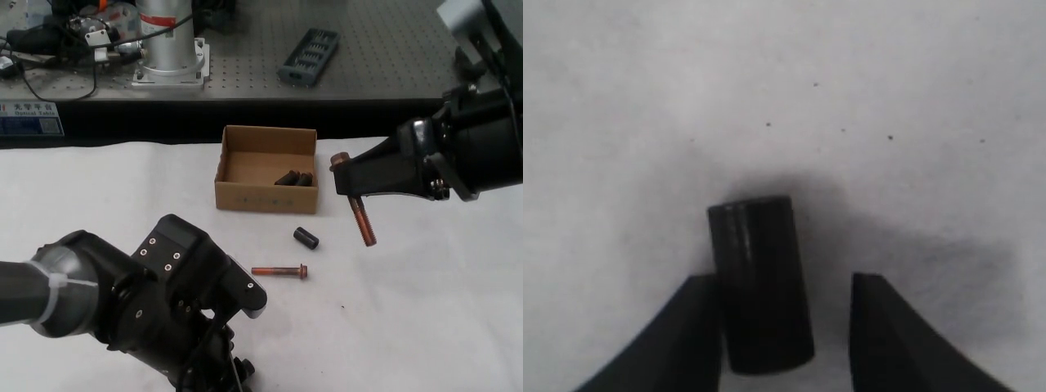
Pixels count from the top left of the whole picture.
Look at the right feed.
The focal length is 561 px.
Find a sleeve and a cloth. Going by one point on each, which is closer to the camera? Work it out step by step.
Sleeve: at (760, 283), depth ≈ 10.9 cm
Cloth: at (925, 55), depth ≈ 13.2 cm
Comparison: 10.9 < 13.2
Closer to the camera: sleeve
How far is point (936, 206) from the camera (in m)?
0.131
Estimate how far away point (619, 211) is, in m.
0.124
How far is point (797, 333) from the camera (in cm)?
11.1
